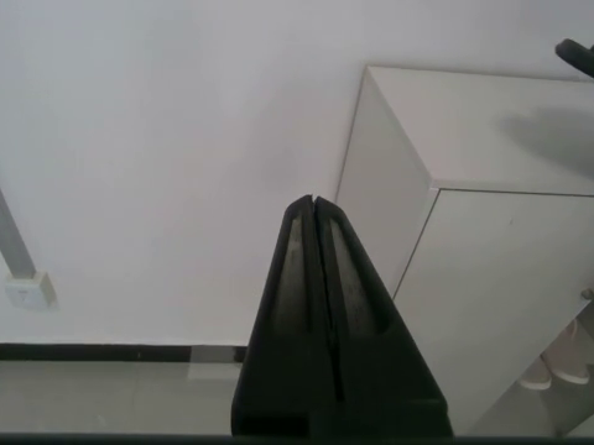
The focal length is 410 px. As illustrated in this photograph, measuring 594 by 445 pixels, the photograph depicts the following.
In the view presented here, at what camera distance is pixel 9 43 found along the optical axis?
0.525 m

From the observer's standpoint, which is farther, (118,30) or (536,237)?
(118,30)

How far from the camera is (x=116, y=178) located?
667 mm

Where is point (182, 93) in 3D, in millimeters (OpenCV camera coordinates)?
(-168, -189, 589)

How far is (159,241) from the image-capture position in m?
0.766

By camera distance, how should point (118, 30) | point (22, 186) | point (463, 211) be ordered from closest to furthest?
1. point (463, 211)
2. point (118, 30)
3. point (22, 186)

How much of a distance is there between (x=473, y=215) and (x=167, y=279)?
64.4 centimetres

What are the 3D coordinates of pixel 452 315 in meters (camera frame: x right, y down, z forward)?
(0.180, 0.109, 0.477)

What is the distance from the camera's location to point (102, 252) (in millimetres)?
770

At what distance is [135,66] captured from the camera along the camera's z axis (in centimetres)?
55.7

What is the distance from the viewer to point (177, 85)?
0.580 meters

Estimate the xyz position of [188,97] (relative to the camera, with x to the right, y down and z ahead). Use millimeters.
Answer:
(-160, -185, 592)

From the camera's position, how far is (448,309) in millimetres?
465

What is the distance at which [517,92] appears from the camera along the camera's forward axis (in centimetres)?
54.7

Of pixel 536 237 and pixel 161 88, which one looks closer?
pixel 536 237

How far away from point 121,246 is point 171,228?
11.1 cm

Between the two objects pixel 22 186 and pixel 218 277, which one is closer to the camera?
pixel 22 186

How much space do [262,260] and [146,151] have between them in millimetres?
305

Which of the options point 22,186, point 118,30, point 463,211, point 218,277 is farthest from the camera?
point 218,277

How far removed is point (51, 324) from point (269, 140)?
0.683m

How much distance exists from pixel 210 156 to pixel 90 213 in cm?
25.1

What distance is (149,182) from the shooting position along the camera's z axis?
678 millimetres

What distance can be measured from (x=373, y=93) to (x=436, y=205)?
24.0cm
